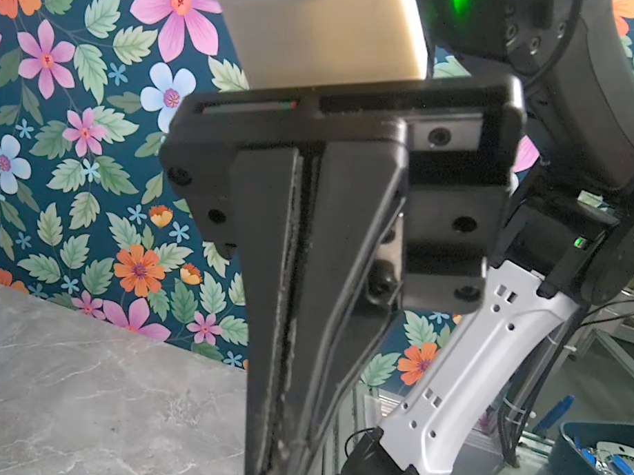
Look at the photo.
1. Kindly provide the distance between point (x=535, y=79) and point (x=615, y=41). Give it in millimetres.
55 mm.
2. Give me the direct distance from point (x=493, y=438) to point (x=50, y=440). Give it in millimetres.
645 mm.
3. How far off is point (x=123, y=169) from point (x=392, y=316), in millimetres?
651 mm.
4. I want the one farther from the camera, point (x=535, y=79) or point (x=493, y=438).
Point (x=493, y=438).
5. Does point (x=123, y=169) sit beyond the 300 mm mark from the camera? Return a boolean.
True
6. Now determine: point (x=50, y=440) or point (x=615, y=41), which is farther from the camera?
Point (x=50, y=440).
